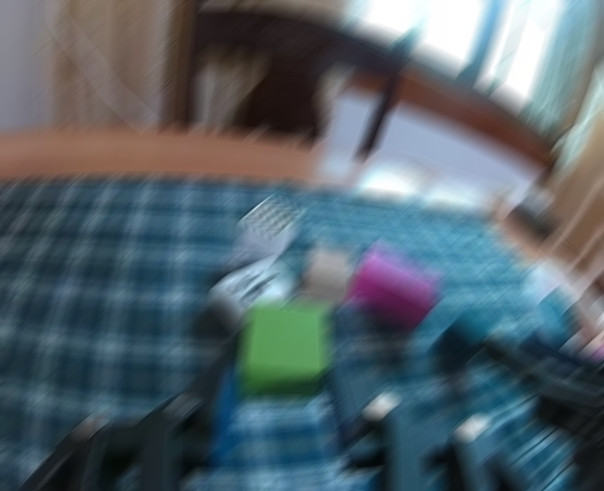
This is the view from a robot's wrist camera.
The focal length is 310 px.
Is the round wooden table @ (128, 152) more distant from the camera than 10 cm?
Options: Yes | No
Yes
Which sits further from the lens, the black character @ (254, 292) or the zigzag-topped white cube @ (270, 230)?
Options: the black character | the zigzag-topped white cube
the zigzag-topped white cube
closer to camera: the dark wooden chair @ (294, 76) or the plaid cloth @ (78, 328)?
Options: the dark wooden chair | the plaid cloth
the plaid cloth
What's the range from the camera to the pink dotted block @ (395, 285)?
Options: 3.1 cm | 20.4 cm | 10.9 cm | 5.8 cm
20.4 cm
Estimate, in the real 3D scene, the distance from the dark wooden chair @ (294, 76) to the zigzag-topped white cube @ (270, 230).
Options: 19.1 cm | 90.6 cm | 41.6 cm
41.6 cm
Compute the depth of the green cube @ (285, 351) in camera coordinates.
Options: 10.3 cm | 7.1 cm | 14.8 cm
10.3 cm
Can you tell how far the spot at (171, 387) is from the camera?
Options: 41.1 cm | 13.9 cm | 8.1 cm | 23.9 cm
13.9 cm
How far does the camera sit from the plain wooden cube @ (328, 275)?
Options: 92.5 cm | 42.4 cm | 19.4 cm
19.4 cm
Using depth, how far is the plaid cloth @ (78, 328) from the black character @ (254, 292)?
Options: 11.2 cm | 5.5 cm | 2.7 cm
11.2 cm
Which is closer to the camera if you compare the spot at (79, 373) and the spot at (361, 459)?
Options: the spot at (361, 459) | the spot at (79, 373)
the spot at (361, 459)
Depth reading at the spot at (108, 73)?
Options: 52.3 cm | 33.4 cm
52.3 cm
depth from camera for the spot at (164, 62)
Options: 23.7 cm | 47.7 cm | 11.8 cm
47.7 cm
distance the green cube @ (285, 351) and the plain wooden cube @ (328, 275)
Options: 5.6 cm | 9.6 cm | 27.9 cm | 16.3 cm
9.6 cm
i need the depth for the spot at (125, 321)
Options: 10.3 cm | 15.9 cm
15.9 cm
